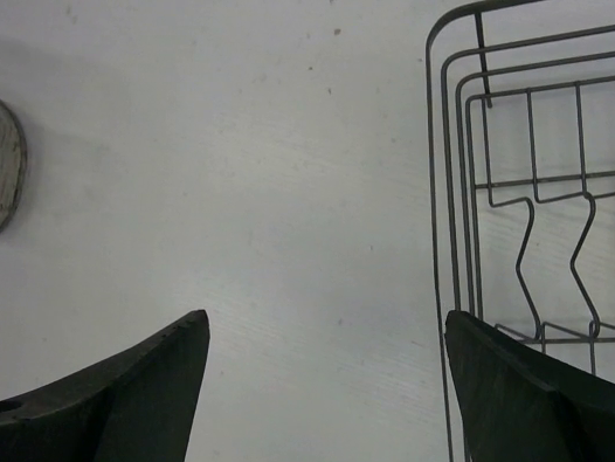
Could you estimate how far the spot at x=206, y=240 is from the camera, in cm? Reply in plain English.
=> The distance from the camera to the spot at x=206, y=240 is 40.2 centimeters.
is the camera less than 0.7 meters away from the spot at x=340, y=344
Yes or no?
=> yes
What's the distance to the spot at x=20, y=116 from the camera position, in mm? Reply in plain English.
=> The estimated depth of the spot at x=20, y=116 from the camera is 466 millimeters.
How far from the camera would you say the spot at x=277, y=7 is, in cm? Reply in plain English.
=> The spot at x=277, y=7 appears at a camera distance of 38.5 centimeters.
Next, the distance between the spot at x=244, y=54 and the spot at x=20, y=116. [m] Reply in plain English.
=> The distance separating the spot at x=244, y=54 and the spot at x=20, y=116 is roughly 0.243 meters.
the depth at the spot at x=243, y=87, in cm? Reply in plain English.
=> The spot at x=243, y=87 sits 39.4 centimeters from the camera.
